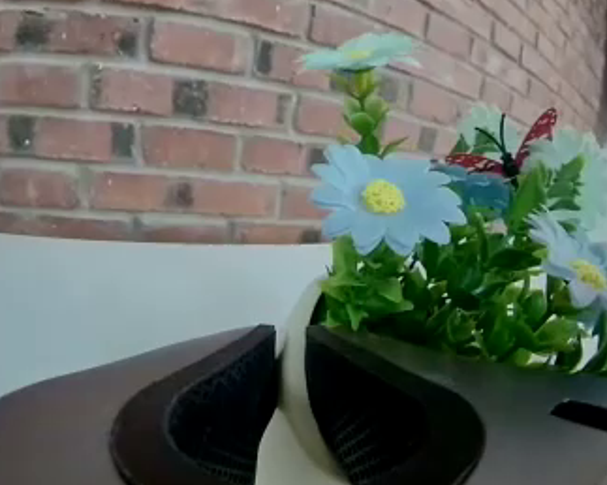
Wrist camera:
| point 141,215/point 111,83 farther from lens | point 141,215 |
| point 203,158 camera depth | 31.3 cm |
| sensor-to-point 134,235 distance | 32.2 cm |
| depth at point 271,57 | 28.5 cm |
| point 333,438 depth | 9.0 cm |
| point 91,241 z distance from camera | 28.7 cm |
